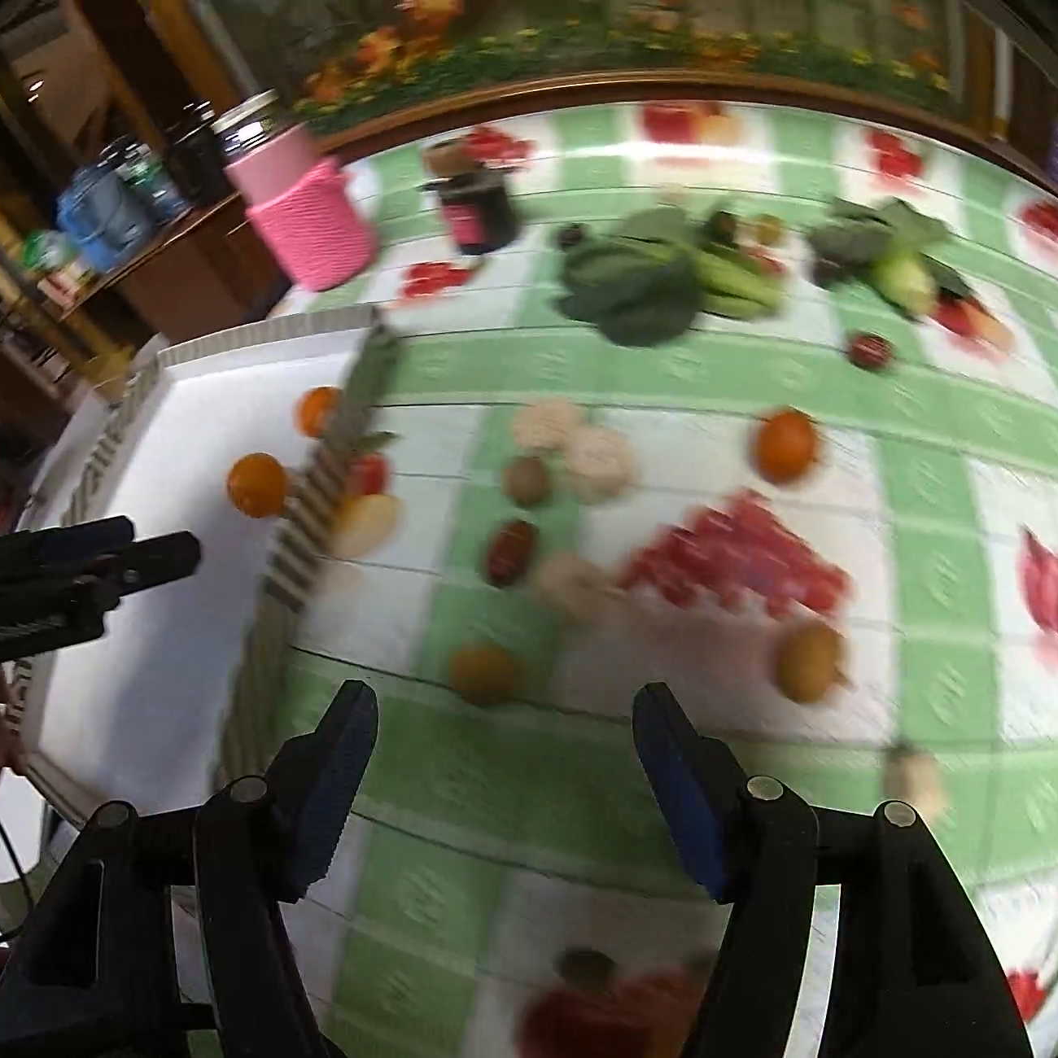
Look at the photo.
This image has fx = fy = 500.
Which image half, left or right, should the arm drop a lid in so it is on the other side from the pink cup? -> right
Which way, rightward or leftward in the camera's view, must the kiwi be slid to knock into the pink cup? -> leftward
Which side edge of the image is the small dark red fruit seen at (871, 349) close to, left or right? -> right
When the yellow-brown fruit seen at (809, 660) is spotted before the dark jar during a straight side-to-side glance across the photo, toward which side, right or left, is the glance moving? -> left
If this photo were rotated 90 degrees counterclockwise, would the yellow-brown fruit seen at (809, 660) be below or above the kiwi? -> above
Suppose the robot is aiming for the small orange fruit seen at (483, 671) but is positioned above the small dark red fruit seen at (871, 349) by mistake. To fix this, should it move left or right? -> left
